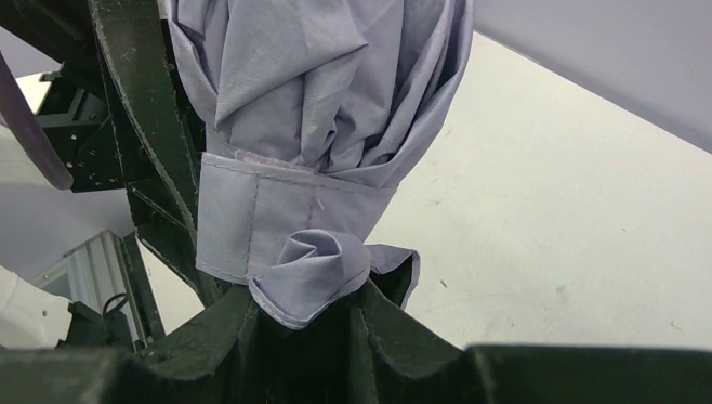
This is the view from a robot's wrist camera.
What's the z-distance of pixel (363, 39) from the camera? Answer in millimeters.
Pixel (363, 39) sits 96 mm from the camera.
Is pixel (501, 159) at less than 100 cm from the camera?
yes
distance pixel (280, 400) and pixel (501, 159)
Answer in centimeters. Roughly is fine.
The estimated distance from pixel (501, 159) to pixel (280, 400) is 62 cm.
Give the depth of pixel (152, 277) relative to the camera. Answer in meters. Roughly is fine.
The depth of pixel (152, 277) is 0.71 m.
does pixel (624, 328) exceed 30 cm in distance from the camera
yes
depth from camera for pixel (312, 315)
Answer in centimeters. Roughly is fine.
The range from the camera to pixel (312, 315) is 10 cm.
